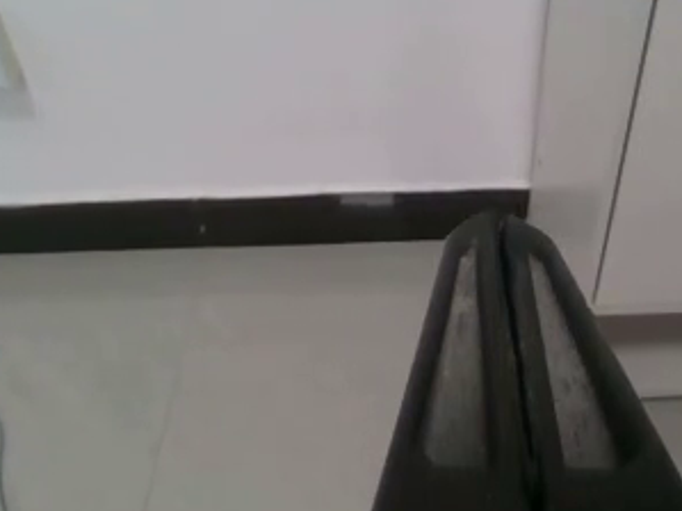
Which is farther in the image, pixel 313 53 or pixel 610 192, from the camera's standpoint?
pixel 313 53

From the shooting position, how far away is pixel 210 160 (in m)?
0.924

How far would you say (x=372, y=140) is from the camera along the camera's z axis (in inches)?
35.48

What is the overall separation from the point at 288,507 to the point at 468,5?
55.6cm

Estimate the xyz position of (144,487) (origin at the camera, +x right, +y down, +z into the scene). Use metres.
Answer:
(-0.197, 0.235, 0.773)

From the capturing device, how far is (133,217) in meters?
0.965

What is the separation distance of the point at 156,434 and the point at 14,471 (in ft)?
0.463

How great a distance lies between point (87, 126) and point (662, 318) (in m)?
0.692

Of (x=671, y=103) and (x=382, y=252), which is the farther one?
(x=382, y=252)

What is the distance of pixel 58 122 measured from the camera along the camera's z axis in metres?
0.893

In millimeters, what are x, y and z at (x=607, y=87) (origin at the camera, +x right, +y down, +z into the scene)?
(207, -131, 561)

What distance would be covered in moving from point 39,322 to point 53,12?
35.7 centimetres

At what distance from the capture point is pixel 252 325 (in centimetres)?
90.5

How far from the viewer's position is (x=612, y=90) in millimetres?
547

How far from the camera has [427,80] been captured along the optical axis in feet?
2.792

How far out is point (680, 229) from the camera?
62.2 centimetres

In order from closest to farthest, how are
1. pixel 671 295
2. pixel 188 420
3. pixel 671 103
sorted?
pixel 671 103
pixel 671 295
pixel 188 420

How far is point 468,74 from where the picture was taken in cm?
84.3

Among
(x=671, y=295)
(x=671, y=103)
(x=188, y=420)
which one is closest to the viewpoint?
(x=671, y=103)

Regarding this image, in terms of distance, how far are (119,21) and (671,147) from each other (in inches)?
22.68

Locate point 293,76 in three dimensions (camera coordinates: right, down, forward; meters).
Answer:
(-0.053, -0.201, 0.851)

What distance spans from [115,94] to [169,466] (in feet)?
1.359

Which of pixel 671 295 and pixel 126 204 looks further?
pixel 126 204
